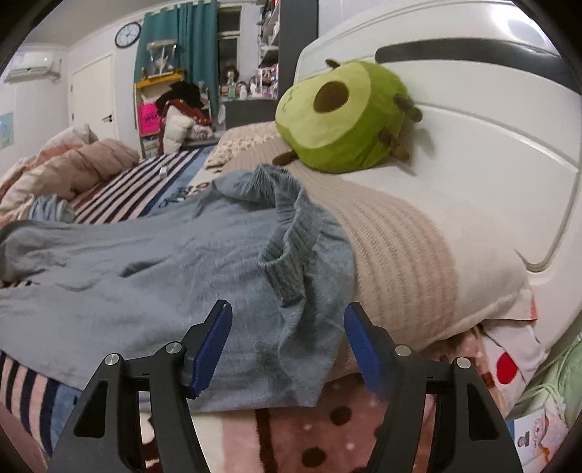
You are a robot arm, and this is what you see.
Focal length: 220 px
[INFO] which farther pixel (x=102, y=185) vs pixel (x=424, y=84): Pixel (x=102, y=185).
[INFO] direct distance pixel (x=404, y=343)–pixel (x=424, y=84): 0.456 m.
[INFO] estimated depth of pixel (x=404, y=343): 0.142 m.
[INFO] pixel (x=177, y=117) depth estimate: 1.529 m.
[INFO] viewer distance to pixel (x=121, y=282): 0.223 m.
